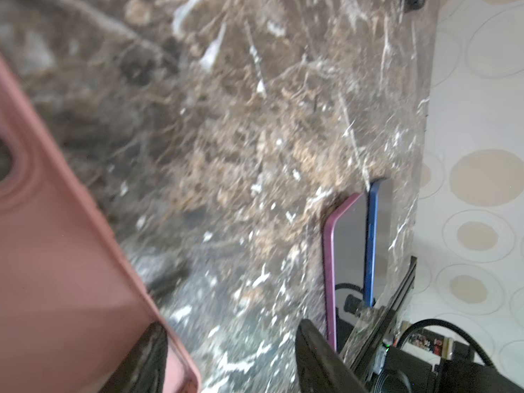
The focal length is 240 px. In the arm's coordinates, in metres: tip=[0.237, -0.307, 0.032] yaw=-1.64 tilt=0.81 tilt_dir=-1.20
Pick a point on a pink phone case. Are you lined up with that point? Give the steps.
Pink phone case: pixel (25, 307)
Going straight down, the gripper lands at: (192, 310)
Offset right in the image ≈ -0.057 m
Offset up in the image ≈ 0.026 m
Image right, in the arm's axes = (cos(yaw), sin(yaw)) = (cos(-1.64), sin(-1.64)) = (-0.069, -0.998)
Image up, in the arm's axes = (-sin(yaw), cos(yaw)) = (0.998, -0.069)
Move = offset right × image right + offset up × image up = -0.057 × (-0.069, -0.998) + 0.026 × (0.998, -0.069) = (0.030, 0.055) m
New position = tip + move = (0.237, -0.307) + (0.030, 0.055) = (0.267, -0.252) m
Length of the move = √(0.030² + 0.055²) = 0.063 m
Lined up (within 0.02 m)? 0.063 ≥ 0.02, so no
